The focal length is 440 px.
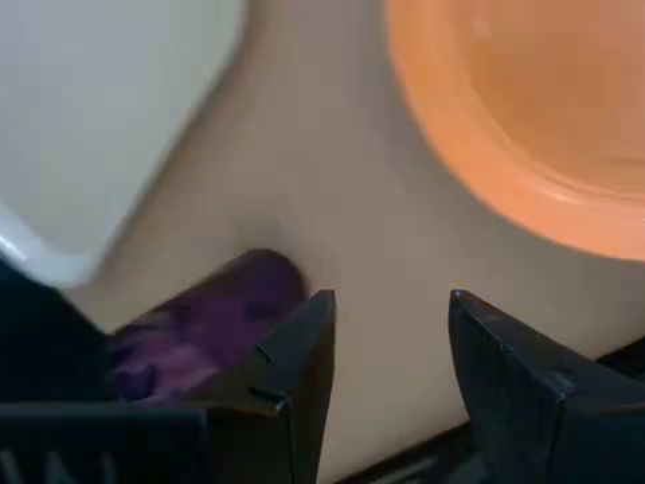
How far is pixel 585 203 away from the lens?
0.738ft

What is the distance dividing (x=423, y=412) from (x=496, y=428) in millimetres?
311

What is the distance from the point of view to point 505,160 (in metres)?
0.23

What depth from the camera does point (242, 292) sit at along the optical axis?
0.29m

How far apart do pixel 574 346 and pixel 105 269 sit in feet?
1.34

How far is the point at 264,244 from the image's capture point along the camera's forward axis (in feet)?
1.14

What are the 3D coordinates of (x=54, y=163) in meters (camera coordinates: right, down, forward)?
(-0.230, -0.068, 0.395)

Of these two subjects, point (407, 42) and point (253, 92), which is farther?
point (253, 92)

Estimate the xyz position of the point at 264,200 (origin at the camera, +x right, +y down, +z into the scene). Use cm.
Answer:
(-4.2, -3.0, 33.0)

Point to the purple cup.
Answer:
(195, 330)

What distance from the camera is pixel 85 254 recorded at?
0.43 meters

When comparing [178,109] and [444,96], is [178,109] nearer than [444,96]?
No

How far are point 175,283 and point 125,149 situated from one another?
12.2 cm

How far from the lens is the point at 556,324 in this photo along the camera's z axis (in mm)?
283

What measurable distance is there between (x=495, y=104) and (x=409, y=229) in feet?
0.32

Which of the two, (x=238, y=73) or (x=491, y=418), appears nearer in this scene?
(x=491, y=418)

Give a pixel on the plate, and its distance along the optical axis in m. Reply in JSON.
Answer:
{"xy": [605, 121], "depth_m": 0.221}

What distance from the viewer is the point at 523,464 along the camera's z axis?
67mm

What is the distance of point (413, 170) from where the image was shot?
10.86 inches
